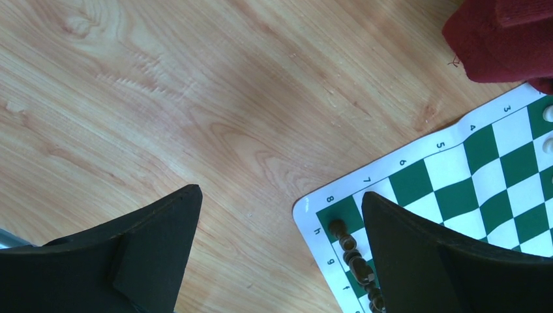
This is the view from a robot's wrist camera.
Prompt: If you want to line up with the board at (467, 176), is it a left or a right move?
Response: right

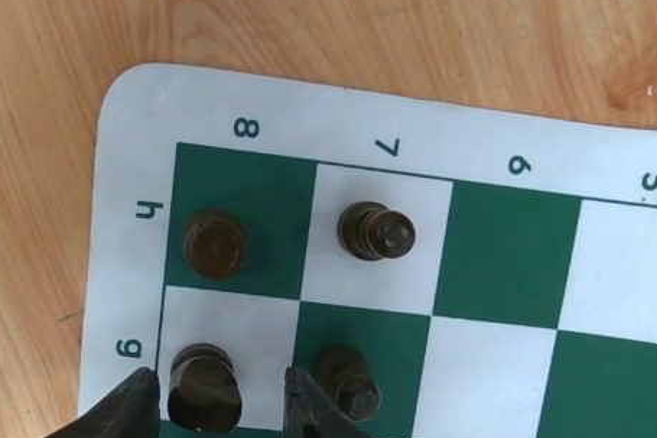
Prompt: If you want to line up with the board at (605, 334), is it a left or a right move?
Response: right

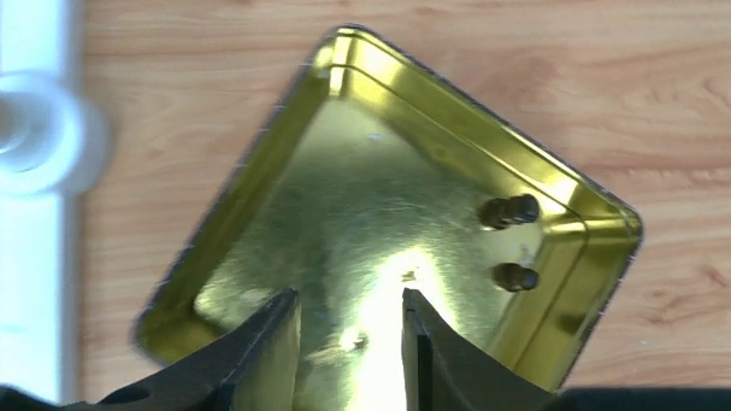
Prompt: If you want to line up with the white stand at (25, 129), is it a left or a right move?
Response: left

